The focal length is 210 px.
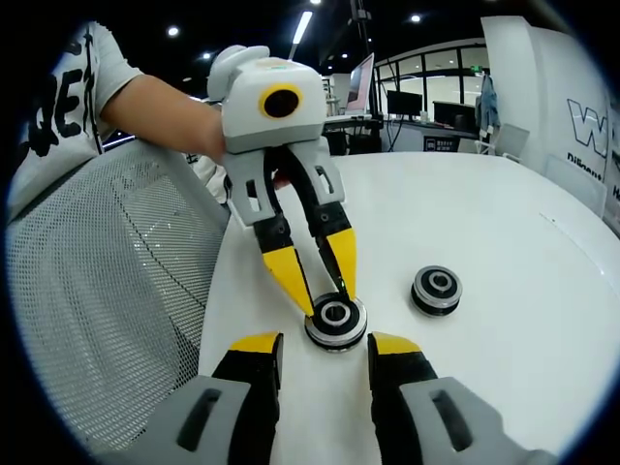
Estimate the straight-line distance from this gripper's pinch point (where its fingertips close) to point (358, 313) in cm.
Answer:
2.6

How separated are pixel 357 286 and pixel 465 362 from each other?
0.111m

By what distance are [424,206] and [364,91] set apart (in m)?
0.570

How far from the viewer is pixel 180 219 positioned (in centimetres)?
21.8

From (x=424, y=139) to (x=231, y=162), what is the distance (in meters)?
2.119

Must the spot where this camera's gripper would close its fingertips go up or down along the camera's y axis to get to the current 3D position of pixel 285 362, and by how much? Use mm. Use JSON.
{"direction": "down", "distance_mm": 22}

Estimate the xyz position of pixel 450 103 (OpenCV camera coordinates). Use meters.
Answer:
(1.892, -1.947, 2.012)

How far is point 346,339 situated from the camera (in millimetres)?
115

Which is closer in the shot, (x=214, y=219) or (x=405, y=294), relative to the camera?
(x=405, y=294)

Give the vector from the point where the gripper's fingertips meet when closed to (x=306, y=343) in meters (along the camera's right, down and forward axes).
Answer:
(-0.013, 0.012, 0.006)

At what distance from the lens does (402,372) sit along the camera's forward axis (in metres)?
0.060

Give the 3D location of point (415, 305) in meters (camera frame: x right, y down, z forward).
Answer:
(0.077, 0.053, 0.145)

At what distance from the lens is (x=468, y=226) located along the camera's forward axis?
8.88 inches

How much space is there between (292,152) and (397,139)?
236.7cm

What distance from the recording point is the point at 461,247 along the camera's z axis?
193 mm

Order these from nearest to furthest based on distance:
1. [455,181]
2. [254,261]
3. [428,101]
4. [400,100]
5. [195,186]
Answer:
[254,261] < [195,186] < [455,181] < [400,100] < [428,101]

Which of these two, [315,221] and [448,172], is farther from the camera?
[448,172]

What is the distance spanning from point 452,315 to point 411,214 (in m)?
0.164

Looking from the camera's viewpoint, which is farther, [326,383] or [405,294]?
[405,294]

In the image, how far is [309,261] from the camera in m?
0.207

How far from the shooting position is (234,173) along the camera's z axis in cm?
13.7

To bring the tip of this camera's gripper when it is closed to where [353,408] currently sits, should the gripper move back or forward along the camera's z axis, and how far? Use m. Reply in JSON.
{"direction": "back", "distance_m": 0.036}

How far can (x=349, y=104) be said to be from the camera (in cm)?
74.0

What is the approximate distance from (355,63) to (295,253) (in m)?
5.433

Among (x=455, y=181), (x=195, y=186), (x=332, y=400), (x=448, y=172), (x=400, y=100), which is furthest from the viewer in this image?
(x=400, y=100)

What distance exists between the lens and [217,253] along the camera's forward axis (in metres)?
0.253

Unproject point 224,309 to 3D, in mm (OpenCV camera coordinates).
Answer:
(-85, 63, 162)
